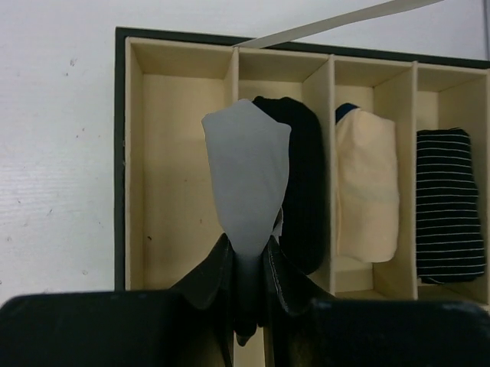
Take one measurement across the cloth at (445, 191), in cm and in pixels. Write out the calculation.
Physical size: about 11.0 cm
Edge pixels: (441, 130), (452, 282)
Size in pixels = sqrt((452 - 441)^2 + (282 - 130)^2) = 152 px
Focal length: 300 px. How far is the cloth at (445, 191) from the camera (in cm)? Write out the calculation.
Distance from the camera = focal length * physical size / size in pixels = 300 * 11.0 / 152 = 21.7 cm
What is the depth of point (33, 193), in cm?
19.7
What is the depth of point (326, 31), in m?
0.24
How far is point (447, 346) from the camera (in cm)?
3.5
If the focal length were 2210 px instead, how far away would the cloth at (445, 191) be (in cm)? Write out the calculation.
Distance from the camera = focal length * physical size / size in pixels = 2210 * 11.0 / 152 = 159.9 cm
